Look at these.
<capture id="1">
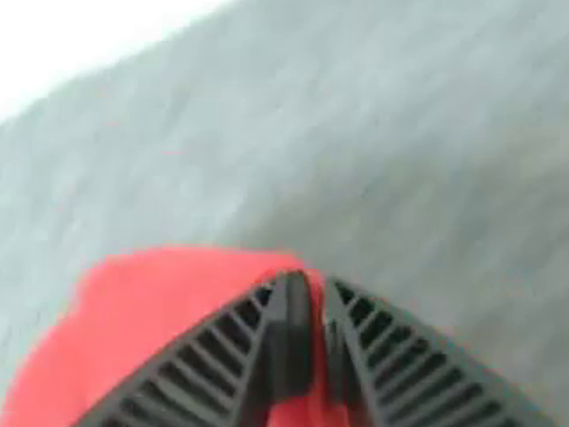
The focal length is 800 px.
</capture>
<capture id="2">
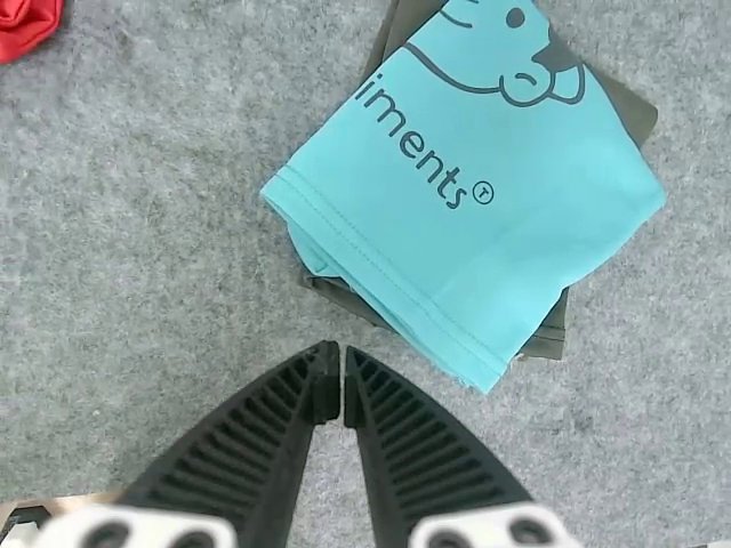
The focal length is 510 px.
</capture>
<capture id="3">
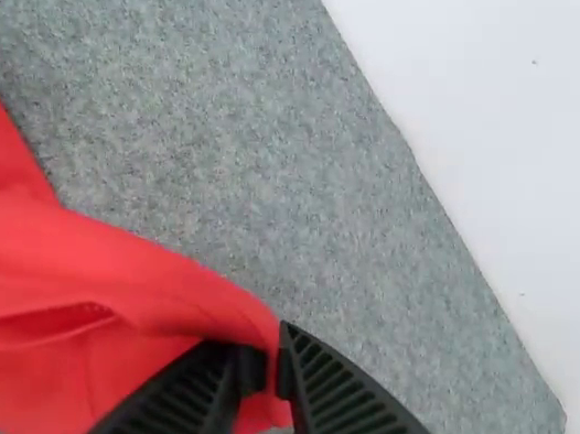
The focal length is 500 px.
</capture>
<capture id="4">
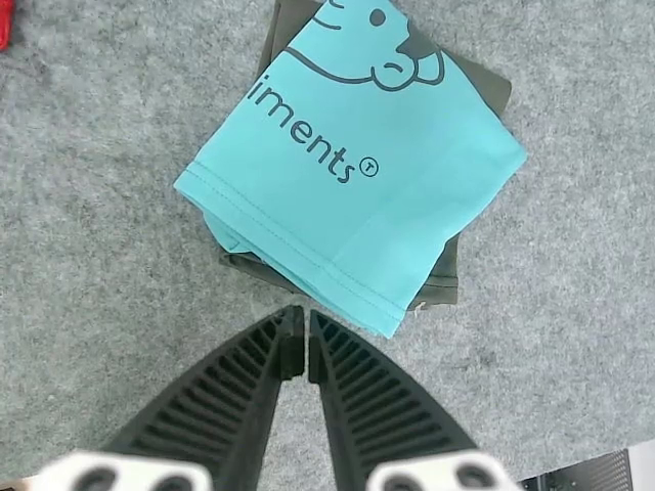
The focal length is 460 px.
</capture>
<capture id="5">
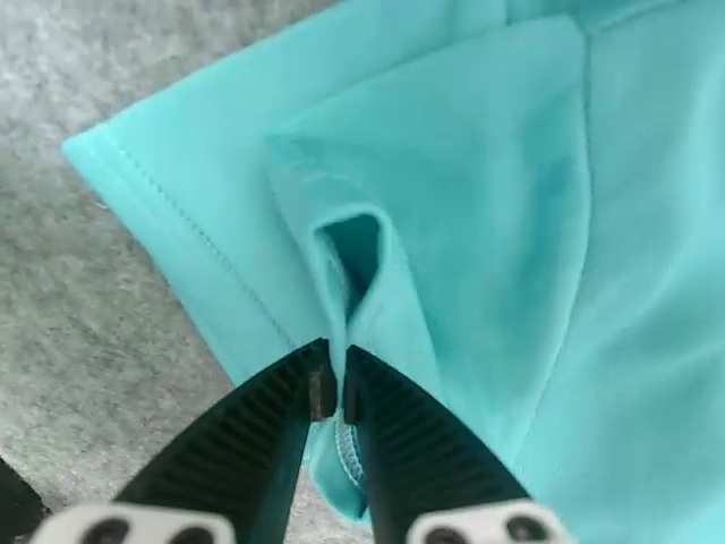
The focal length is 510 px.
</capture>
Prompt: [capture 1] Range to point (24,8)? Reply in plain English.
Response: In camera coordinates, point (24,8) has a depth of 417 millimetres.

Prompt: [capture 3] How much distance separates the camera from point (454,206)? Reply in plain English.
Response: The photo places point (454,206) at a depth of 506 millimetres.

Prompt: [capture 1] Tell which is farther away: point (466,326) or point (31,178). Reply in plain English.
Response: Of point (466,326) and point (31,178), the one sitting further away is point (31,178).

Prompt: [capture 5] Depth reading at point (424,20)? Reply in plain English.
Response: Judging by eye, point (424,20) is 104 millimetres from the camera.

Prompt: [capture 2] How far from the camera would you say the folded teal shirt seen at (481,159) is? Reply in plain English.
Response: The photo places the folded teal shirt seen at (481,159) at a depth of 256 millimetres.

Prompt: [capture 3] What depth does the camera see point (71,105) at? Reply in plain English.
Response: Looking through the camera, point (71,105) is about 278 millimetres away.

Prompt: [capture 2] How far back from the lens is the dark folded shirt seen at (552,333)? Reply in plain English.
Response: Measured from the camera, the dark folded shirt seen at (552,333) is 288 millimetres away.

